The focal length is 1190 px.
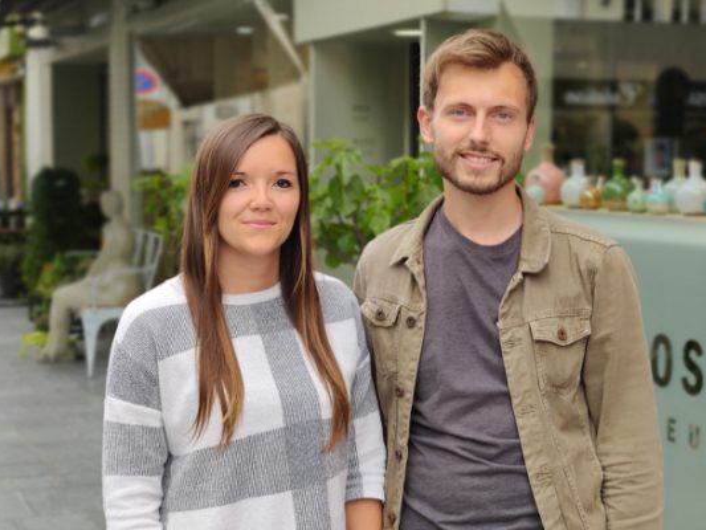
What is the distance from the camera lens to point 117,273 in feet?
33.1

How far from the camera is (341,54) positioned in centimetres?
837

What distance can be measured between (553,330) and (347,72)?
21.0 ft

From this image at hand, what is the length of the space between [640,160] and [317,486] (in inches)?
230

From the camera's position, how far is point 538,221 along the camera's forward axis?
2233mm

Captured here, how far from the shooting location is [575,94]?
7.55 metres

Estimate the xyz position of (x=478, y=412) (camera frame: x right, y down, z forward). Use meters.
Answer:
(0.23, 0.27, 2.17)

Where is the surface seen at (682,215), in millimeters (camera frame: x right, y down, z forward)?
(1392, -210, 4999)

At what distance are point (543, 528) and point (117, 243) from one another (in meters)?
8.68

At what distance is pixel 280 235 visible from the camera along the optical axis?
7.14ft

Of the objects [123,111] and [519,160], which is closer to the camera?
[519,160]

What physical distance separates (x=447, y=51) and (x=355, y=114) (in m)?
6.38

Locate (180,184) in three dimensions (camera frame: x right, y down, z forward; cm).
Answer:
(-97, -45, 679)

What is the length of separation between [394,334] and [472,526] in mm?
387

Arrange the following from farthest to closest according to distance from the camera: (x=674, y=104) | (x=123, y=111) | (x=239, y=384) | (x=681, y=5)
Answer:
(x=123, y=111) → (x=674, y=104) → (x=681, y=5) → (x=239, y=384)

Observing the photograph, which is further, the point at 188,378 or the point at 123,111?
the point at 123,111

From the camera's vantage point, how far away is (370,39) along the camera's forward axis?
802 cm

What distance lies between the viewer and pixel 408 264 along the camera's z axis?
7.45 feet

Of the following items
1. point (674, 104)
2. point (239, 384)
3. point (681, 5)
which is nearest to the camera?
point (239, 384)

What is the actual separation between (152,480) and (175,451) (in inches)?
2.5

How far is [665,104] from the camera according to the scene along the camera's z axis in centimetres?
918

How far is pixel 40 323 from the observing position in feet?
36.6
